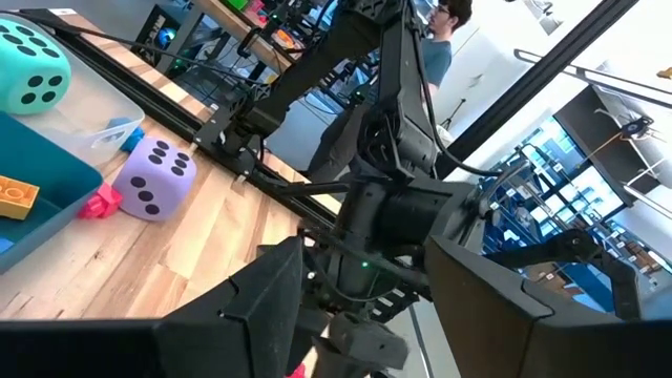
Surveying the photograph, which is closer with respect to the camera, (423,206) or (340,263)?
(423,206)

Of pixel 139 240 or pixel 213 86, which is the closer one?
pixel 139 240

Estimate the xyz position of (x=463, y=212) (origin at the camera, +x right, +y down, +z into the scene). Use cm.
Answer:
(9.4, 1.5, 25.5)

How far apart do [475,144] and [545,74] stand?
0.551ft

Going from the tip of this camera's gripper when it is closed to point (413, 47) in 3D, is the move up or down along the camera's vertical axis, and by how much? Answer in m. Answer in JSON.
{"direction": "up", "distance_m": 0.184}

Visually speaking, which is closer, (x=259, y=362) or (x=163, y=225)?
(x=259, y=362)

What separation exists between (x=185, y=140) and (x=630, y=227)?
5.474 m

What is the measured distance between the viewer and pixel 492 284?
72 millimetres

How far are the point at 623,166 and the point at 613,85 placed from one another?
2053 mm

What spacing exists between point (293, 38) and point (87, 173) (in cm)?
182.2

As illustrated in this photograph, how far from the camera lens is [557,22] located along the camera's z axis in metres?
3.718

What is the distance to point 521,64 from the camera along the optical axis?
13.036ft

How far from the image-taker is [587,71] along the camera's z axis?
10.095 feet

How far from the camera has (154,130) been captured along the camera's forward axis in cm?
60.1

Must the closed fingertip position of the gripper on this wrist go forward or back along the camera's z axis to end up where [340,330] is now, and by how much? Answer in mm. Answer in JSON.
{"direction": "forward", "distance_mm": 129}

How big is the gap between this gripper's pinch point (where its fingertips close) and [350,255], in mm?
189

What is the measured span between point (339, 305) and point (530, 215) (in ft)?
16.224

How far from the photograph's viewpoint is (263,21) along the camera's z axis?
1.869 metres

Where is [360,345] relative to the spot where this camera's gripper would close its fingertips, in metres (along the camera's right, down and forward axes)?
(0.005, 0.087, 0.123)

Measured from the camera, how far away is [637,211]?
4.252 metres

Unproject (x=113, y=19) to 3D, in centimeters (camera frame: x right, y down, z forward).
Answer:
(-178.9, -138.0, 268.2)

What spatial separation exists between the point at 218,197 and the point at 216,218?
2.18 inches

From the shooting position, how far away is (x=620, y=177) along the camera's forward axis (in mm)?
4306

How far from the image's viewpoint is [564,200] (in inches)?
175.50

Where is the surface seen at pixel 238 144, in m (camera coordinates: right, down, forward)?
(-0.195, -0.094, 0.667)

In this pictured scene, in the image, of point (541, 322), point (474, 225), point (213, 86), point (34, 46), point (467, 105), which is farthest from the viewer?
point (467, 105)

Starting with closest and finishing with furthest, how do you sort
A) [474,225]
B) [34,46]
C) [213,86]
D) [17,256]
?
[474,225], [17,256], [34,46], [213,86]
